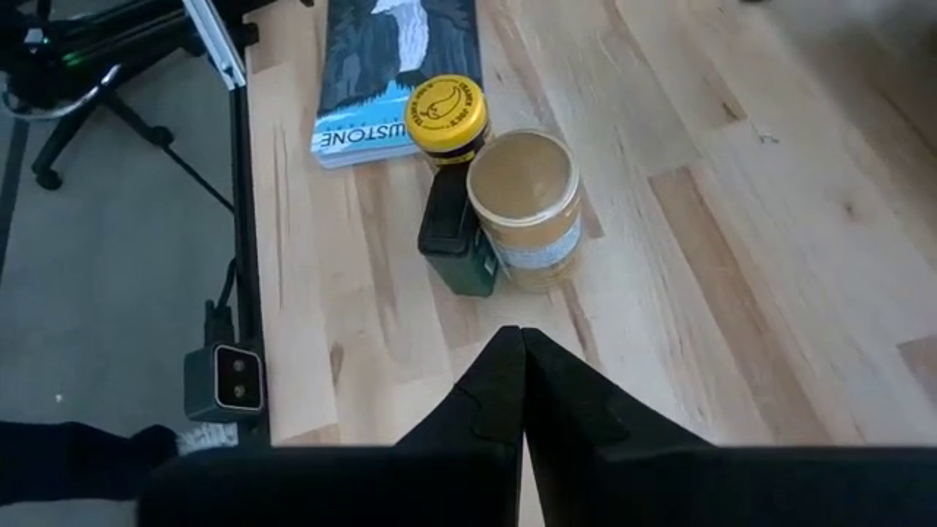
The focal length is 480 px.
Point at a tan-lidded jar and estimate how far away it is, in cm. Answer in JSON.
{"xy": [521, 183], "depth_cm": 24.7}
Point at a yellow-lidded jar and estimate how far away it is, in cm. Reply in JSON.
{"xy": [447, 107], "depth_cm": 27.7}
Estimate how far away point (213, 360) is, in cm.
31.3
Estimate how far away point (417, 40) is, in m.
0.448
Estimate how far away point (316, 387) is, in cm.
34.9
